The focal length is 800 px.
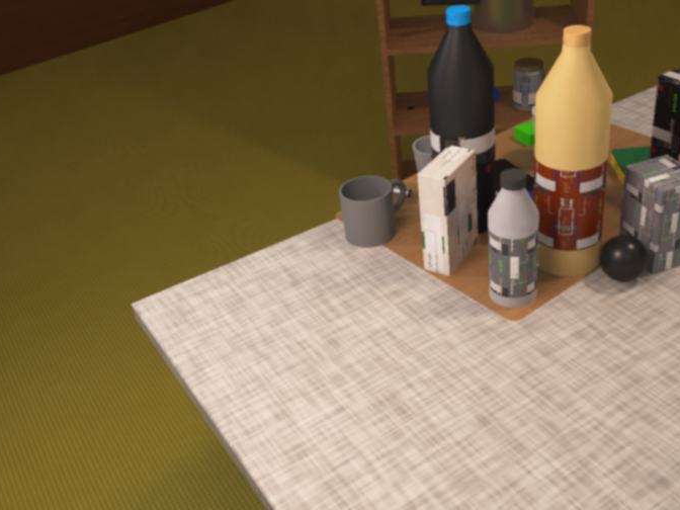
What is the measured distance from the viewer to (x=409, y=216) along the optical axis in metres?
1.19

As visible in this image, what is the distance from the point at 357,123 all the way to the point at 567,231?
2.01 m

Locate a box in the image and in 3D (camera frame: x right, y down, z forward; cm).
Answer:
[448, 209], at (13.8, -5.7, 100.1)

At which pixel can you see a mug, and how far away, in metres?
[369, 215], 1.102 metres

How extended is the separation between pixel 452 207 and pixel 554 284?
16.4 cm

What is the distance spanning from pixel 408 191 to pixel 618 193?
0.32m

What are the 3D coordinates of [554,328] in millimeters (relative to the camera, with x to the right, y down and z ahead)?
(256, 88, 941)

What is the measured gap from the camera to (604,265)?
98.1 centimetres

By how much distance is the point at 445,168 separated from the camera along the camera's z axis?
994 mm

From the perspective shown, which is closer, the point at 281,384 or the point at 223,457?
the point at 281,384

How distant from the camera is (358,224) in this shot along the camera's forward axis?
111.4cm

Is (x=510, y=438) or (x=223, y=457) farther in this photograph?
(x=223, y=457)

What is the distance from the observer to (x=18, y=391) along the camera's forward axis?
190.5 cm

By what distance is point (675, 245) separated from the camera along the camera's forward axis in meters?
0.99

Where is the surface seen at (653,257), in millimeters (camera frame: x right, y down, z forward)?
(396, 3, 989)

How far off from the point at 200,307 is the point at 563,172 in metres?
0.50

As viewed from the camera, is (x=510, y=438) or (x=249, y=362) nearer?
(x=510, y=438)

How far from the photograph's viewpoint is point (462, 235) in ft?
3.47

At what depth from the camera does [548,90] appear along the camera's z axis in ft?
2.99

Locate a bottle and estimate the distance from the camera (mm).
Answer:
(464, 103), 1015 mm
